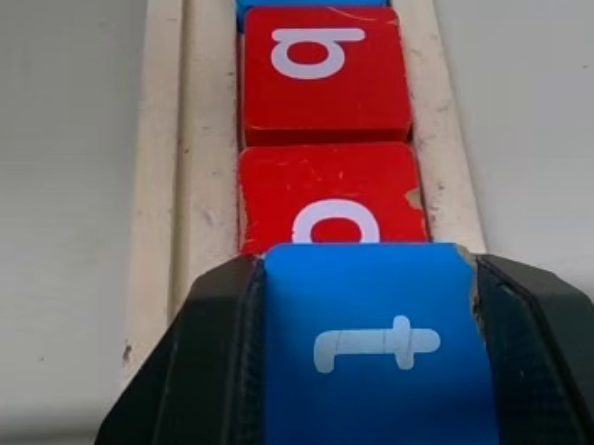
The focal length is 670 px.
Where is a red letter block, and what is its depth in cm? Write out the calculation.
Position in the image: (323, 68)
Edge pixels: (244, 77), (406, 73)
Size in the image = sqrt((406 - 244)**2 + (77 - 73)**2) = 162 px
Actual size ~ 3.0 cm
Depth = focal length * actual size / size in the image = 670 * 3.0 / 162 = 12.4 cm
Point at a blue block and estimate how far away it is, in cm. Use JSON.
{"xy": [394, 396], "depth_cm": 8.4}
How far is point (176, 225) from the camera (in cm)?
12.1
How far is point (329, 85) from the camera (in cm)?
12.2
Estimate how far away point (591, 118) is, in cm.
13.5
